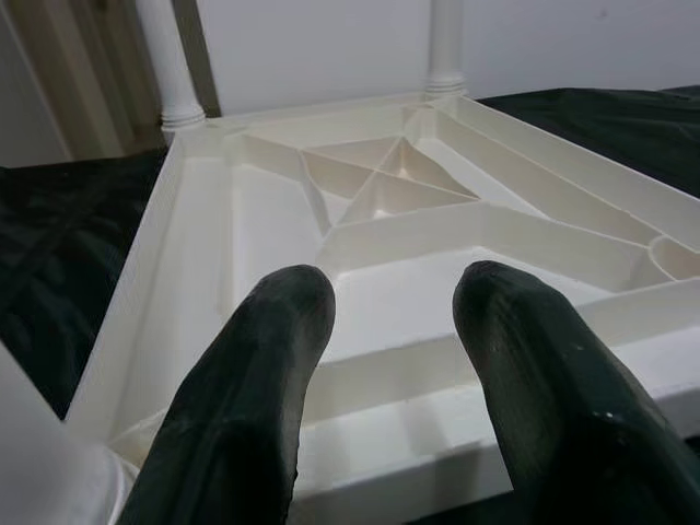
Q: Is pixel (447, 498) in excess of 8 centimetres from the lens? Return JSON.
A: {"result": true}
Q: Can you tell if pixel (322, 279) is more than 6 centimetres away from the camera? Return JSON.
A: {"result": true}
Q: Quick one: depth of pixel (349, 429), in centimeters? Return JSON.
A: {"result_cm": 15.4}
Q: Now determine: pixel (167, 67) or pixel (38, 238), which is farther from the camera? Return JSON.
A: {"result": "pixel (167, 67)"}
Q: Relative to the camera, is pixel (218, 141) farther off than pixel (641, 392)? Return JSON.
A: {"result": true}
